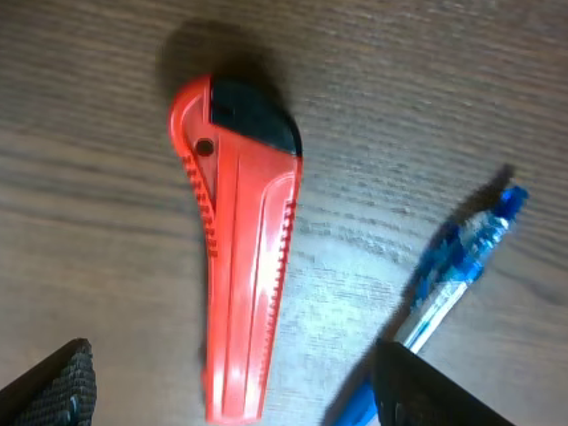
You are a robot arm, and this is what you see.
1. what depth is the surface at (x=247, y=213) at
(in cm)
12.7 cm
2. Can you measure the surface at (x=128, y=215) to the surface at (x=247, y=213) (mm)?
43 mm
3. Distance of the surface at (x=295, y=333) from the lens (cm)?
17.1 cm
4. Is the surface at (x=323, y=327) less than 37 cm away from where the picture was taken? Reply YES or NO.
YES
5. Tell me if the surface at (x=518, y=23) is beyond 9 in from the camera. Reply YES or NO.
NO
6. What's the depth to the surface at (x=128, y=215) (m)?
0.139 m
